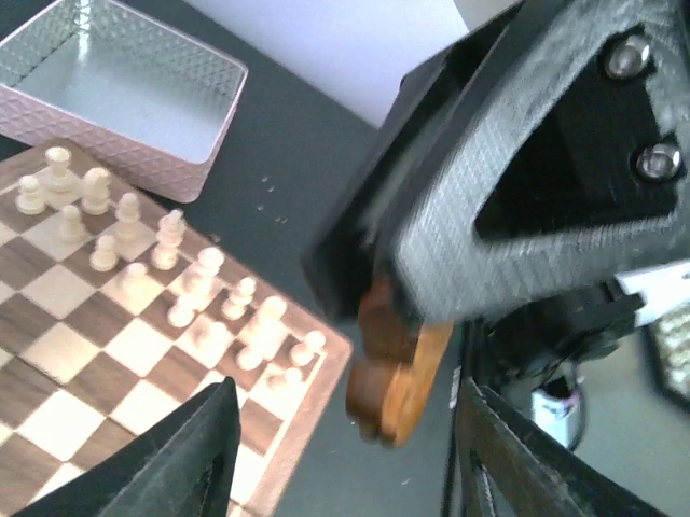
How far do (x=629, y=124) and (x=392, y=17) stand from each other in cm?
55.6

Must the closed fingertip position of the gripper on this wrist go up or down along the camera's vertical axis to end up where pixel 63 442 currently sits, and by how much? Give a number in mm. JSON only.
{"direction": "down", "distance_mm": 64}

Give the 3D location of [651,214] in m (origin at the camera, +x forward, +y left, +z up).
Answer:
(0.086, -0.063, 0.010)

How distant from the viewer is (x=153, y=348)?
27.4cm

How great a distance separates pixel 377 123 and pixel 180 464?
0.649 metres

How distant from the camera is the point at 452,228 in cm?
6.1

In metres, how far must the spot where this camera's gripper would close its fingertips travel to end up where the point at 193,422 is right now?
0.037

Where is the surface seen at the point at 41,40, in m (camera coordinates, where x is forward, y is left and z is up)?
(0.374, 0.272, 0.197)

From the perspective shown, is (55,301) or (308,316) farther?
(308,316)

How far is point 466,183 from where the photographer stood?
0.062m

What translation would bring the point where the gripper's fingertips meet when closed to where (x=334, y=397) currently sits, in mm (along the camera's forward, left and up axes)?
(247, 10, -78)

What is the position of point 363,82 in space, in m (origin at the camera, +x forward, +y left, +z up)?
(0.622, -0.025, 0.264)

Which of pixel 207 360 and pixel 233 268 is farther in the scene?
pixel 233 268

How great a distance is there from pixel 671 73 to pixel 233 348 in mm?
281

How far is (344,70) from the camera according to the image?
61.8cm

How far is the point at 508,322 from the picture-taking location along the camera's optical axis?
0.435 metres

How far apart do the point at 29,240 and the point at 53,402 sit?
110mm

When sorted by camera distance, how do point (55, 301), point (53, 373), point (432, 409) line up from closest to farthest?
point (53, 373), point (55, 301), point (432, 409)

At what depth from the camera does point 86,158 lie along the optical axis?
1.077ft

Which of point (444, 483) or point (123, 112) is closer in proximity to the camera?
point (444, 483)

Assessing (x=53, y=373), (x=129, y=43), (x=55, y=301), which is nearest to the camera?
(x=53, y=373)

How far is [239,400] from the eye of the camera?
0.927ft

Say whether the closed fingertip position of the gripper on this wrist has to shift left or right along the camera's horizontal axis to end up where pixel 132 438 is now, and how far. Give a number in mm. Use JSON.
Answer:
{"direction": "left", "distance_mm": 124}

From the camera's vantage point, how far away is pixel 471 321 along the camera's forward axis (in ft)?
1.509

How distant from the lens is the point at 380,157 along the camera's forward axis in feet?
0.288

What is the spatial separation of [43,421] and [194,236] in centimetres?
15.9

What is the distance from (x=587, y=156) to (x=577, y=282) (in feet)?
0.116
